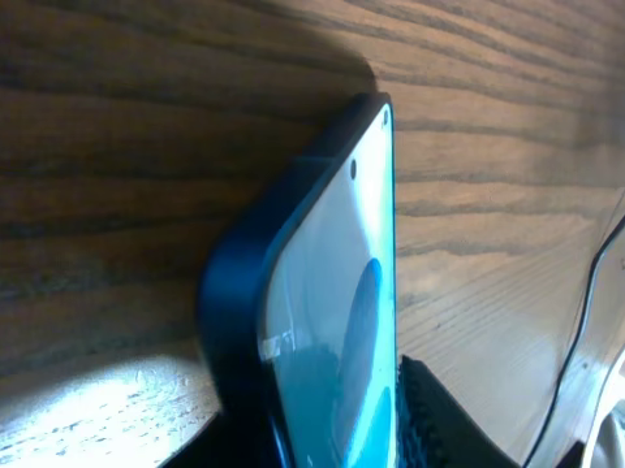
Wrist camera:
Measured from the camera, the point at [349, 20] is 9 cm away.
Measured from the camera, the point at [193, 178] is 8 cm away.
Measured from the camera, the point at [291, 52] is 8 cm away.
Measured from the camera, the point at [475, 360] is 21 cm away.
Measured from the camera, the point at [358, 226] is 9 cm away.
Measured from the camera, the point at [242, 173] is 9 cm away.
